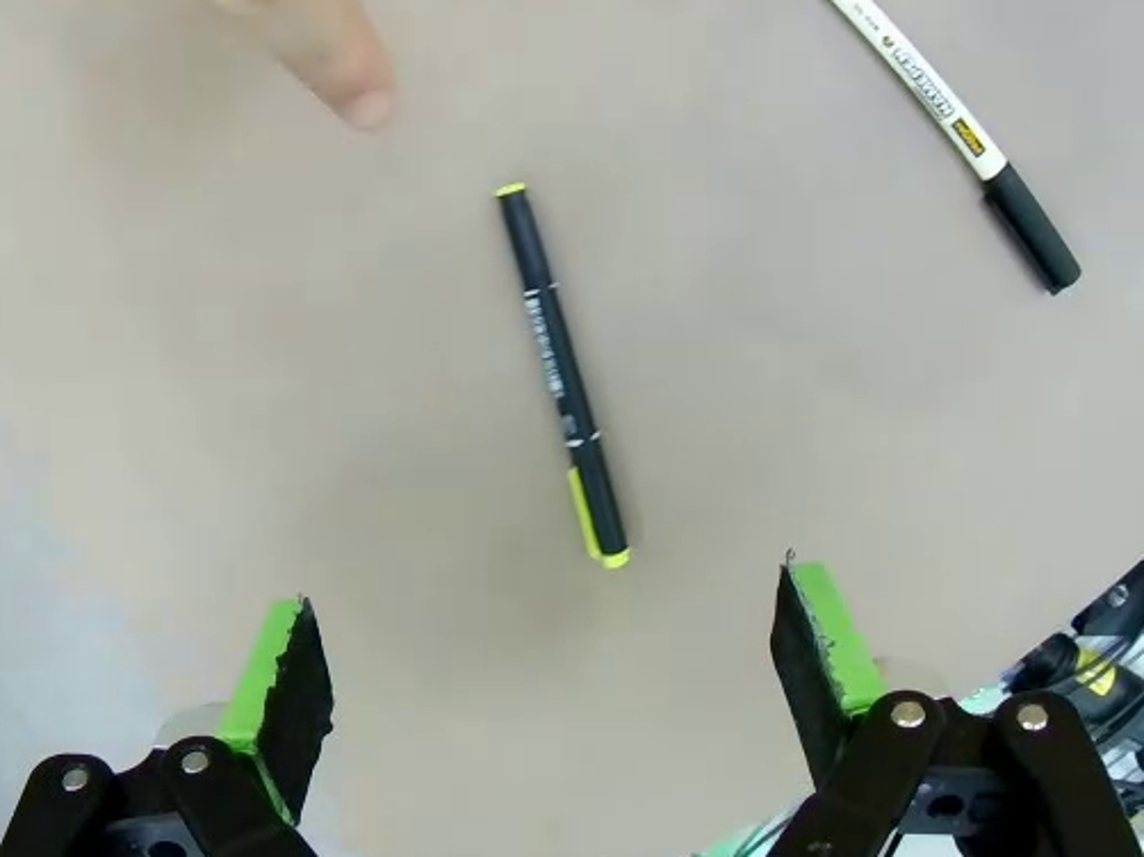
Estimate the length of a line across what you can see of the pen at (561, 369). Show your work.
Actual size ~ 13.2 cm
Opposite edges: (515, 186), (612, 568)
Size in the image = sqrt((612 - 515)**2 + (568 - 186)**2) = 394 px
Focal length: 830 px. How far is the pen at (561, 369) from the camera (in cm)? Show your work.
Depth = focal length * actual size / size in the image = 830 * 13.2 / 394 = 27.8 cm
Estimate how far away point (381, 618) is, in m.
0.30
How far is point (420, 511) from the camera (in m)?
0.29
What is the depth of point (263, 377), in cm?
28.8
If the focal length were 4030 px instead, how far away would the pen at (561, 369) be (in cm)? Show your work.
Depth = focal length * actual size / size in the image = 4030 * 13.2 / 394 = 135.0 cm
